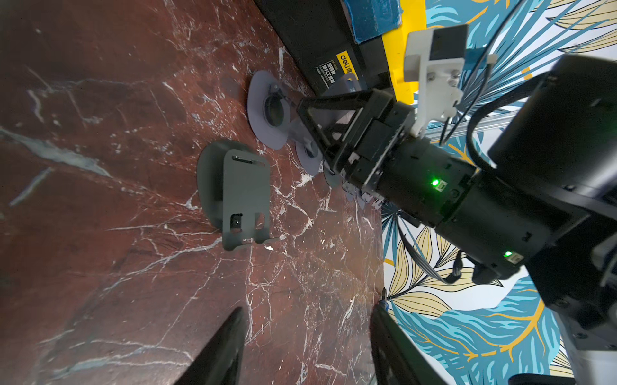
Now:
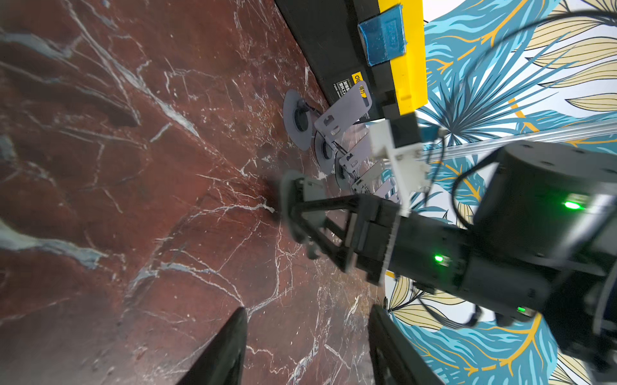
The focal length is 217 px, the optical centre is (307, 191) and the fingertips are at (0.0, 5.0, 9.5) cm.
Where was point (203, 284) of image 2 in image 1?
[137, 369]
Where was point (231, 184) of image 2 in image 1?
[172, 226]
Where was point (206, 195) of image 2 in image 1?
[130, 253]
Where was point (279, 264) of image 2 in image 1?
[252, 300]
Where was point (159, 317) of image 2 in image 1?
out of view
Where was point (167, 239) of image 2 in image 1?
[64, 334]
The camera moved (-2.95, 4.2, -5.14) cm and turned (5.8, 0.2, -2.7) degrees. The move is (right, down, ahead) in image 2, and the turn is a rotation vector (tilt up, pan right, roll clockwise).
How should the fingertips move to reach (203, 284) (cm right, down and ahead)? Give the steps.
Same point in image 1: (137, 369)
Lens distortion: small
With the camera's turn undone = (137, 369) rotated by (-5.8, -0.2, 2.7) degrees = (110, 400)
Disparity in y = 400 − 284 = 116 px
Pixels from centre = 400 − 191 = 209 px
Depth = (focal length × move down − pixels from centre × move ahead) / disparity = (217 × 4.2 − 209 × (-5.14)) / 116 = (911.4 − (-1074.26)) / 116 = 1985.66 / 116 = 17.1 cm
Right of the camera ≈ -8.2 cm
Down from the camera ≈ 6.9 cm
From the fingertips = (right, down, depth) − fingertips = (-8.2, 6.9, 17.1) − (0.0, 5.0, 9.5) = (-8.2, 1.9, 7.6) cm
Is that point where the fingertips would close? no
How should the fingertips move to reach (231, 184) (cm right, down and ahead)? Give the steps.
Same point in image 1: (172, 226)
Lens distortion: small
With the camera's turn undone = (172, 226) rotated by (-5.8, -0.2, 2.7) degrees = (166, 242)
Disparity in x = 166 − 231 = -65 px
Pixels from centre = 166 − 307 = -141 px
Depth = (focal length × move right − pixels from centre × move ahead) / disparity = (217 × (-2.95) − (-141) × (-5.14)) / (-65) = (-640.15 − 724.74) / (-65) = -1364.89 / (-65) = 21.0 cm
Right of the camera = (x − centre x) × depth / focal length = (231 − 307) × 21.0 / 217 = -7.4 cm
Down from the camera = (y − centre y) × depth / focal length = (184 − 191) × 21.0 / 217 = -0.7 cm
From the fingertips = (right, down, depth) − fingertips = (-7.4, -0.7, 21.0) − (0.0, 5.0, 9.5) = (-7.4, -5.7, 11.5) cm
Is that point where the fingertips would close? no
